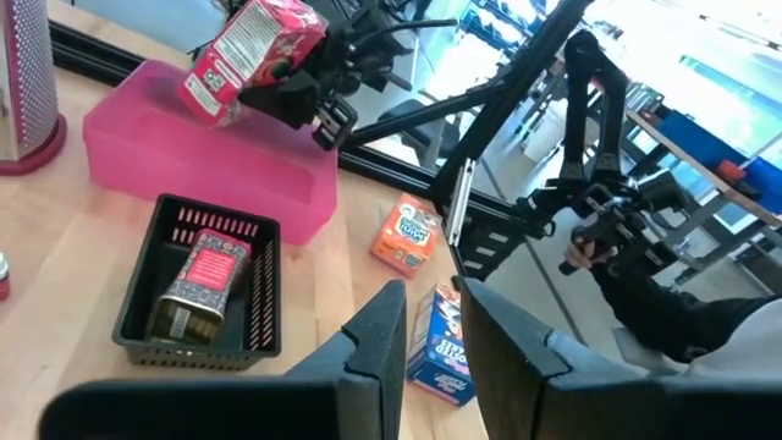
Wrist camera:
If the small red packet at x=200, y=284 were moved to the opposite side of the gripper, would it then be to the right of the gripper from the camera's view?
yes
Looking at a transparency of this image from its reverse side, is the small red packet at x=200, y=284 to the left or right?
right
